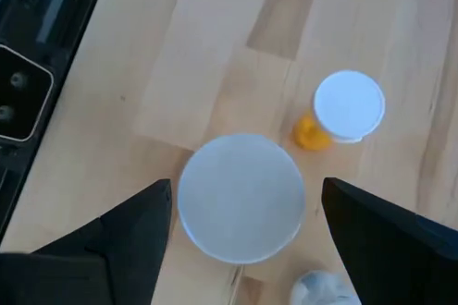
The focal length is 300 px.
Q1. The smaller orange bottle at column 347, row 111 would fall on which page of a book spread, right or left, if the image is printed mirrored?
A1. left

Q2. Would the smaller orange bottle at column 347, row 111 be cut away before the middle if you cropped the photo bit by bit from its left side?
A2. no

